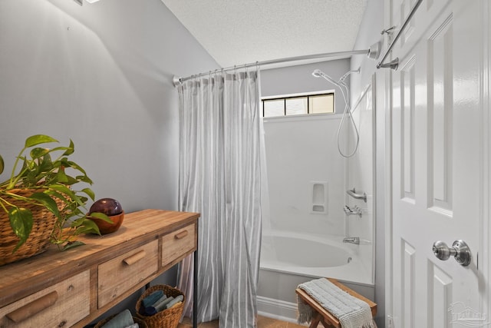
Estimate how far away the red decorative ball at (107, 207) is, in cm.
96.2
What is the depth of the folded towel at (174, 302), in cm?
136.1
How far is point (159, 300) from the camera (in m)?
1.364
